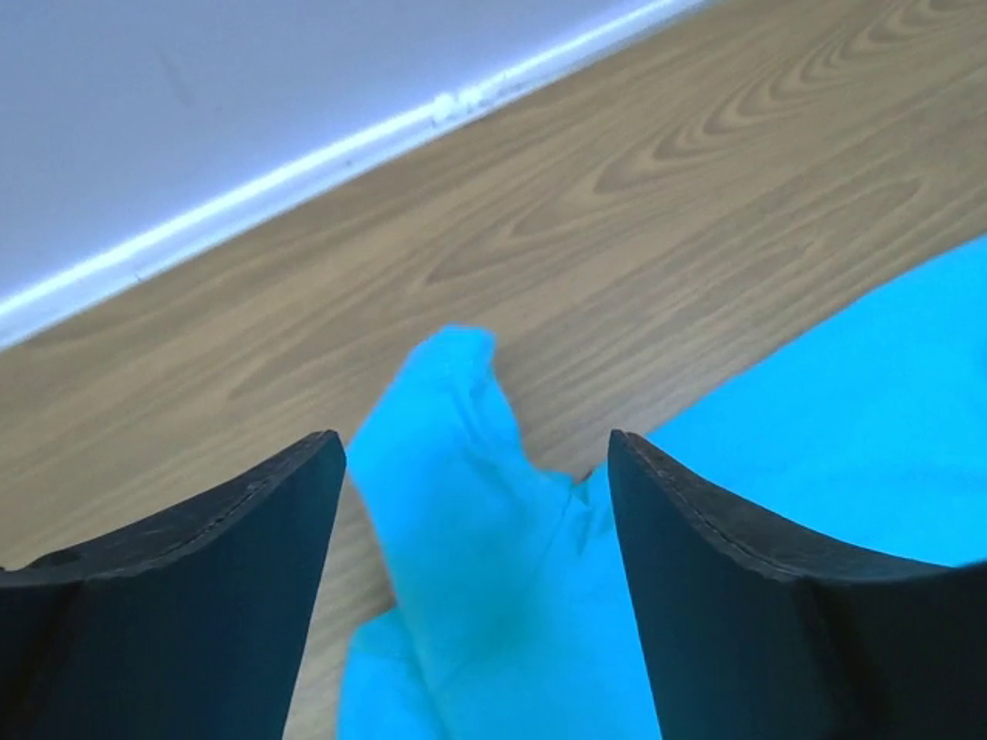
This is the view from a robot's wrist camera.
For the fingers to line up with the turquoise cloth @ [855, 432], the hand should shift 15.6 cm to the right.
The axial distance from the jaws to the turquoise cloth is 5.9 cm.
